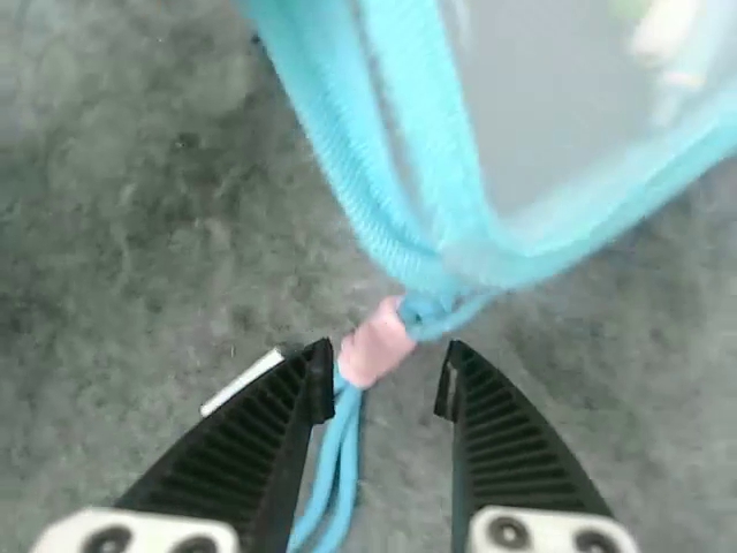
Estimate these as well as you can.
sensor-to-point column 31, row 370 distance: 0.17 m
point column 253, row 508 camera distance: 0.08 m
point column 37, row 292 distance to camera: 0.16 m
